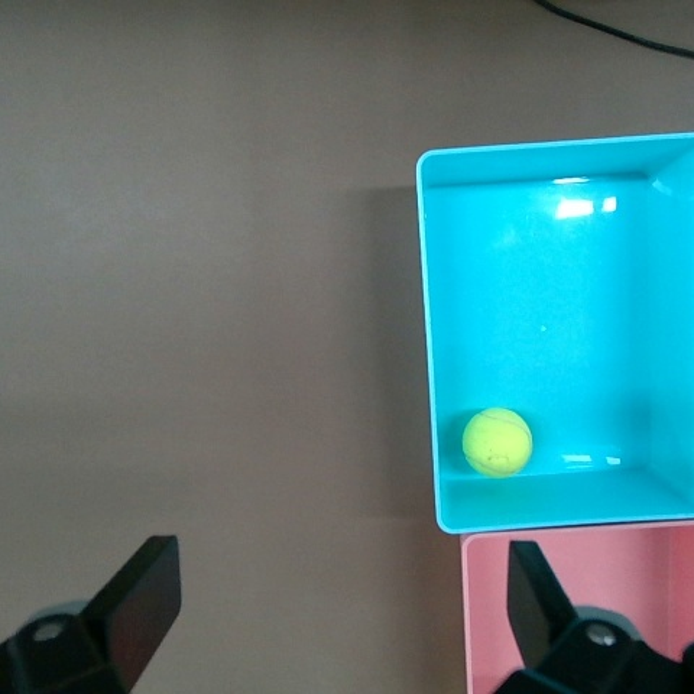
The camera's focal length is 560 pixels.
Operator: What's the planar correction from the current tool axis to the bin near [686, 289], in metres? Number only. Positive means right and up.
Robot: +0.280, +0.074
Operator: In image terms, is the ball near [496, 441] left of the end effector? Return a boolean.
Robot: false
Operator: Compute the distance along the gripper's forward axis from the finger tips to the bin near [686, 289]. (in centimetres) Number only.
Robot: 33.7
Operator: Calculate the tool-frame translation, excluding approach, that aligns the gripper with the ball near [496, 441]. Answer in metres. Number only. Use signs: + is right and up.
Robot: +0.116, -0.065
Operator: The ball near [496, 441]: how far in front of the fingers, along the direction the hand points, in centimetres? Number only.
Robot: 34.1
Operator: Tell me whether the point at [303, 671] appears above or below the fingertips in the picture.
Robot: below
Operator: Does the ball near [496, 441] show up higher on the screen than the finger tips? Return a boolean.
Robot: true
